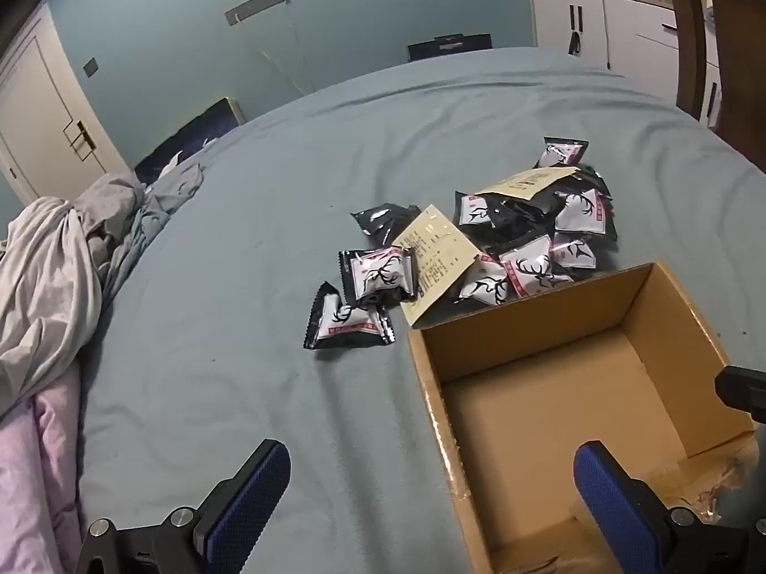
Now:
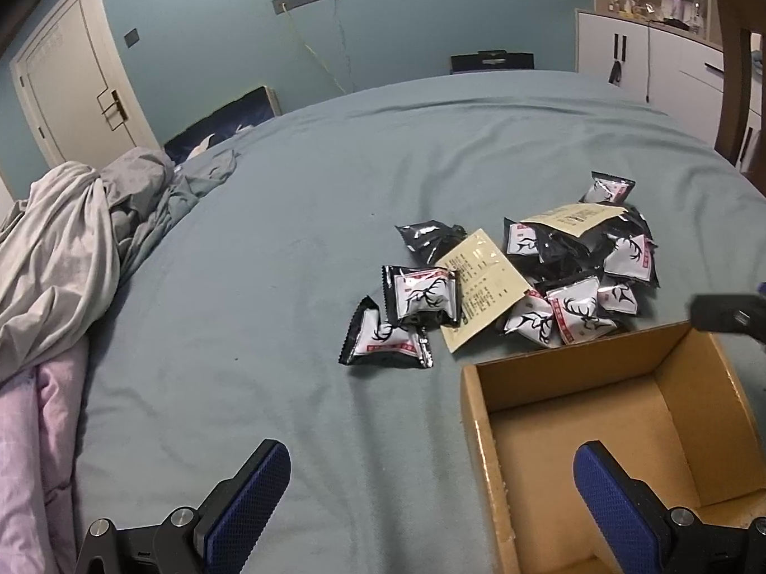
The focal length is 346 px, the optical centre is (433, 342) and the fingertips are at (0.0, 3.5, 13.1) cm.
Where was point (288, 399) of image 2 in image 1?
[261, 391]
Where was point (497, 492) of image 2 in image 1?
[449, 451]
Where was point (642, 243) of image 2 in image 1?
[593, 197]
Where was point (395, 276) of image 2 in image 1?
[351, 260]
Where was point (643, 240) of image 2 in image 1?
[595, 194]
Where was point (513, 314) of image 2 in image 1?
[467, 281]
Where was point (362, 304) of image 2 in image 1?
[321, 290]
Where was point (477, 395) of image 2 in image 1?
[422, 359]
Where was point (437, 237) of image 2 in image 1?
[390, 219]
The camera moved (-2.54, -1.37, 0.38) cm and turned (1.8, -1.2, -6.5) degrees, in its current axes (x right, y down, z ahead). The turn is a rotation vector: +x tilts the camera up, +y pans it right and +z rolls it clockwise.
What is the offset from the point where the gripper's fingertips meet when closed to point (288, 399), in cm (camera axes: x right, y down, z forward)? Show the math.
In image 1: (261, 391)
Lens distortion: too large to triangulate
Depth by eye ≈ 26.1 cm
Right of the camera ≈ -11.7 cm
Down from the camera ≈ 4.7 cm
Offset = (right, down, depth) - fingertips = (-11.7, 4.7, 26.1) - (0.0, 3.5, 13.1) = (-11.7, 1.2, 13.0) cm
Between the fingers? no
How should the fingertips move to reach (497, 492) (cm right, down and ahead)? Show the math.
In image 1: (449, 451)
Lens distortion: too large to triangulate
Depth by eye ≈ 14.3 cm
Right of the camera ≈ 2.9 cm
Down from the camera ≈ 6.7 cm
Offset = (right, down, depth) - fingertips = (2.9, 6.7, 14.3) - (0.0, 3.5, 13.1) = (2.9, 3.2, 1.2) cm
Between the fingers? no
